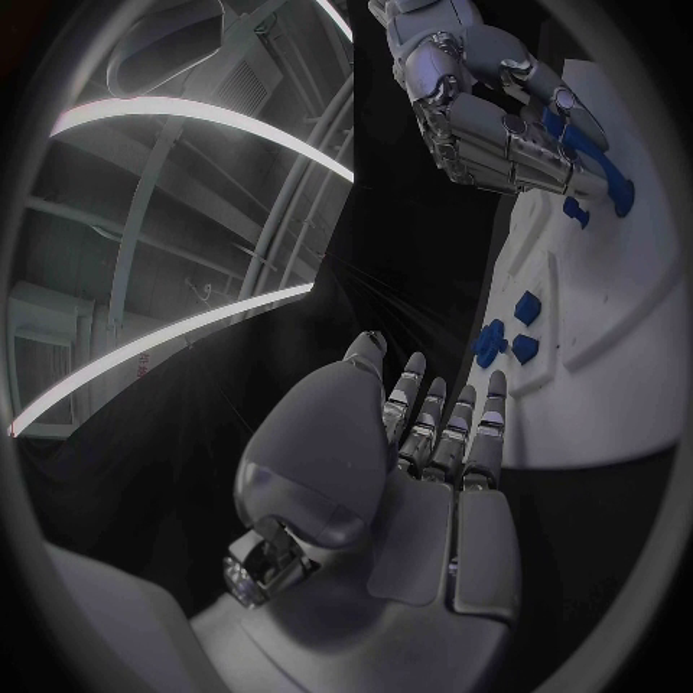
The spot at <481, 406> is how far from the camera?
(a) 17 cm
(b) 36 cm
a

